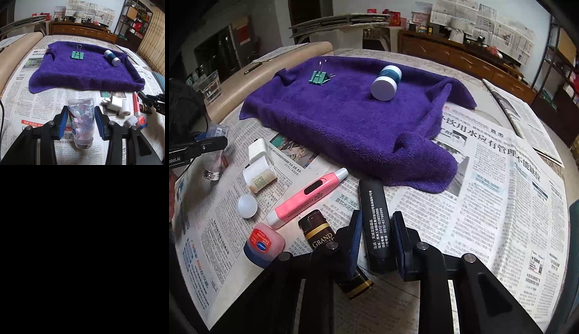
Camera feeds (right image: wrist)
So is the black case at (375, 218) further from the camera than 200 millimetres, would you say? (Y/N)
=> N.
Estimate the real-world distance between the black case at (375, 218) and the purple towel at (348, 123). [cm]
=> I get 12.5 centimetres.
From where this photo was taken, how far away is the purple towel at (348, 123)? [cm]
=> That's 18.6 centimetres.
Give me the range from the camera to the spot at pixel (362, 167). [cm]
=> 13.6 centimetres.
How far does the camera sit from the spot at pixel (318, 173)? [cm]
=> Around 15.2 centimetres.
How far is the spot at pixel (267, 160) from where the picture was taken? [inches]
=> Close to 5.4 inches.
